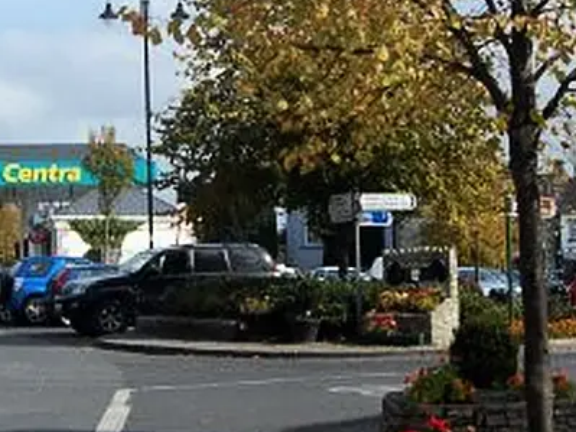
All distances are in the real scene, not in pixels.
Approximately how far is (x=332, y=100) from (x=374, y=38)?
2.36 feet

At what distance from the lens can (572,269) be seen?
5949 cm

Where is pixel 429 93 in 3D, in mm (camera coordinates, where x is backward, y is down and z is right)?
(-8545, -744, 858)

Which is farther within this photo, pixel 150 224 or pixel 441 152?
pixel 150 224

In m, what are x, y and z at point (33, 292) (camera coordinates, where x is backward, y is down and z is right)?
(-34.71, 1.88, -6.24)

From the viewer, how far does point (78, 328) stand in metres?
29.9

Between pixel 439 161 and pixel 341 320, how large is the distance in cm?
549

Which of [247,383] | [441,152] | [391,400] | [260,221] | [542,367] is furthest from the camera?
[260,221]

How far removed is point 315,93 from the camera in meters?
8.31

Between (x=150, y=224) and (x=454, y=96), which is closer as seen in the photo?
(x=454, y=96)

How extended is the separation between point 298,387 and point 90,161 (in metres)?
44.3

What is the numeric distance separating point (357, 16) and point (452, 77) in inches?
46.1

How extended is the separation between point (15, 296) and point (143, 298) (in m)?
6.45

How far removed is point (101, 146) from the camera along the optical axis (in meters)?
60.8

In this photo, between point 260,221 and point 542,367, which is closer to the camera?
point 542,367

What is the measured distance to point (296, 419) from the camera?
14246 millimetres

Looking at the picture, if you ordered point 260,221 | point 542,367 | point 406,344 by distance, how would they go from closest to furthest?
point 542,367
point 406,344
point 260,221

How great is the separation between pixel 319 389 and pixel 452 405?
667 centimetres

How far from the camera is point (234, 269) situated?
2978cm

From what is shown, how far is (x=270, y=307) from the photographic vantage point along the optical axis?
2580cm

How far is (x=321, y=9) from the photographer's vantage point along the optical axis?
24.6 feet

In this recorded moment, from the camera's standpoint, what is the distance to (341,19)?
300 inches

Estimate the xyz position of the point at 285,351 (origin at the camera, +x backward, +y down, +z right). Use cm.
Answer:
(-2361, 228, -5)
